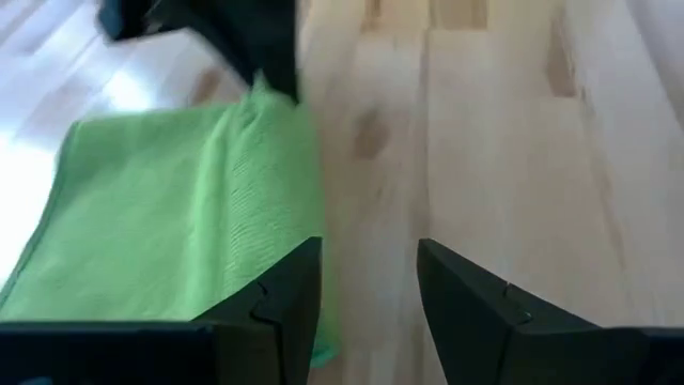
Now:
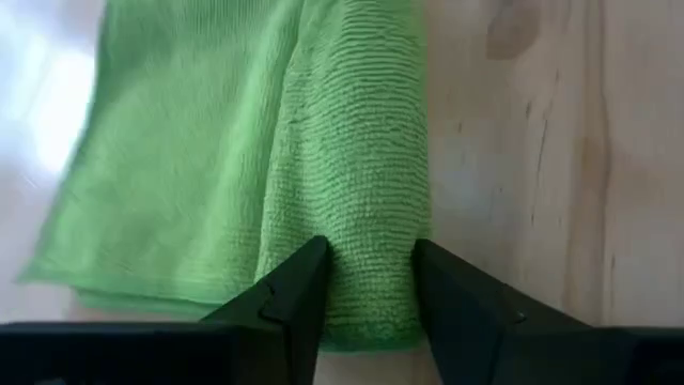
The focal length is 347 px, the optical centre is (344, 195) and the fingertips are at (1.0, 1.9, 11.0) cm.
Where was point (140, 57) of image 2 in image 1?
[95, 171]
